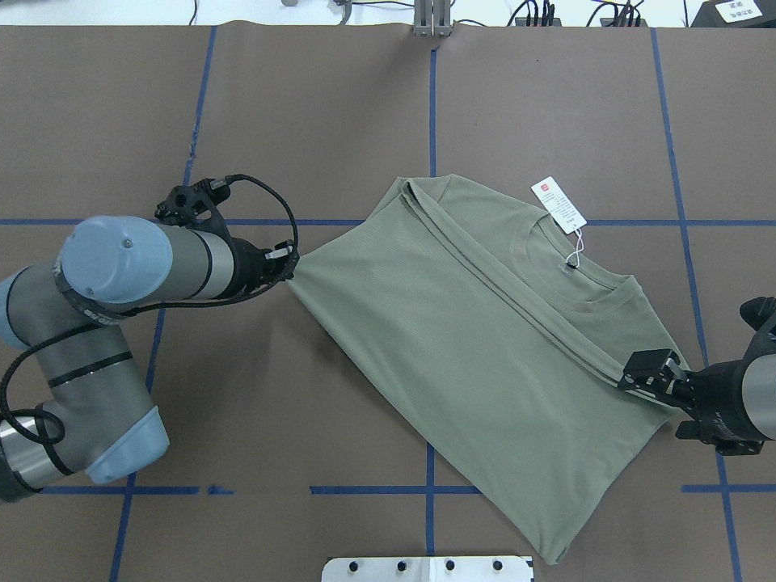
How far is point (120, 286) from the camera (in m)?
0.48
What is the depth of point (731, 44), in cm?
102.8
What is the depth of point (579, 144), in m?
0.95
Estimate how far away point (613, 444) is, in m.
0.76
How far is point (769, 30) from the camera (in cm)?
104.5
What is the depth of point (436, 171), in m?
0.93
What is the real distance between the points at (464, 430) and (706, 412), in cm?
33.3
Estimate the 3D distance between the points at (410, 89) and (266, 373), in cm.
54.0
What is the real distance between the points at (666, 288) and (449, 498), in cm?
44.6
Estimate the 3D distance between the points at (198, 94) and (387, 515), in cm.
76.4
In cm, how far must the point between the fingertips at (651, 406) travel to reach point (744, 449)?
10.9
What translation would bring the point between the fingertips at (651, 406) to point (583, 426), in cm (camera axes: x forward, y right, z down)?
10.4, -5.5, 4.9
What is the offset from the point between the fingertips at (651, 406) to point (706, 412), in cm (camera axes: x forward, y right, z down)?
-13.3, 0.4, -2.1
